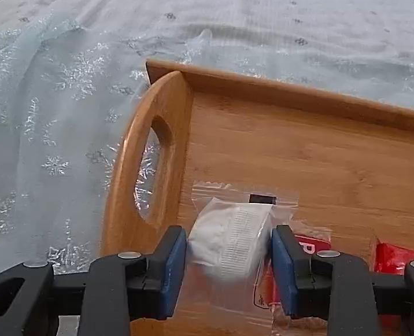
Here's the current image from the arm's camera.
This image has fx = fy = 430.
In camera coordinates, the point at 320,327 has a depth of 8in.
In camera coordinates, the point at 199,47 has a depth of 16in.
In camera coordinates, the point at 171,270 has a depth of 4in.
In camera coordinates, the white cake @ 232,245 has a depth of 6in.
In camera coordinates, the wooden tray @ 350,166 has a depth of 12in.
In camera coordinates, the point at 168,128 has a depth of 11in.
